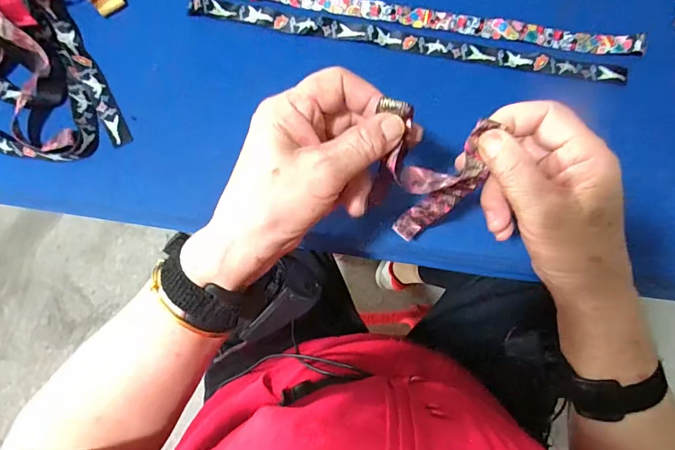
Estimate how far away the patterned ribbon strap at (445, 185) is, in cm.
31.3
